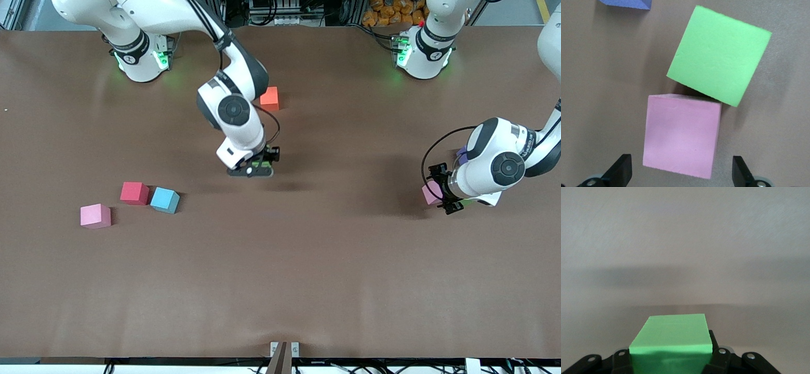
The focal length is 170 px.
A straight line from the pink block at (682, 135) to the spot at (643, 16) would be 149 mm long.
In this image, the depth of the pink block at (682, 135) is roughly 142 mm.
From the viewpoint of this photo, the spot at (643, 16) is 207 mm away.
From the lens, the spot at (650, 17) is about 205 mm away.
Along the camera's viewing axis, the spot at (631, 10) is 211 mm out.
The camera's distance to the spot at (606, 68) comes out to 222 mm.
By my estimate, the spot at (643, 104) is 213 mm from the camera.
